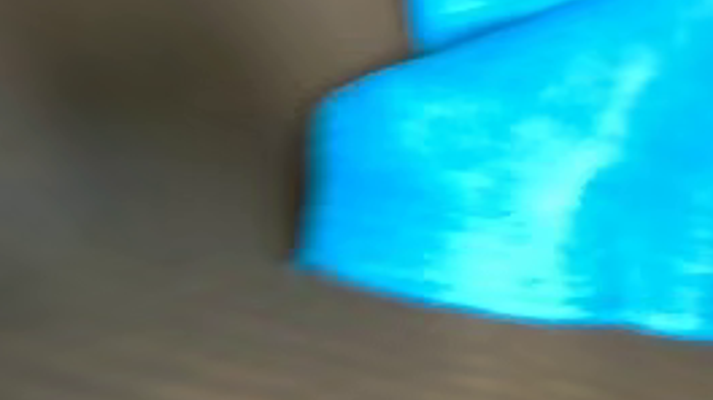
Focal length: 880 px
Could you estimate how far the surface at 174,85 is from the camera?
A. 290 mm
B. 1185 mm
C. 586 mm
A.
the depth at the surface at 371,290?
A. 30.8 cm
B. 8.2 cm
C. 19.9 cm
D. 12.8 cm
A.
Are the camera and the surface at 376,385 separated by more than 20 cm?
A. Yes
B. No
A.
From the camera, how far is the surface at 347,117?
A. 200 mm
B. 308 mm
B.
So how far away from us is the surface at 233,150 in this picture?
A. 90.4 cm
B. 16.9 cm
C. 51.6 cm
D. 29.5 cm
D.
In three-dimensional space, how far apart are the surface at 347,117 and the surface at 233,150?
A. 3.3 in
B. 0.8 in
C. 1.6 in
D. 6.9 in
C.
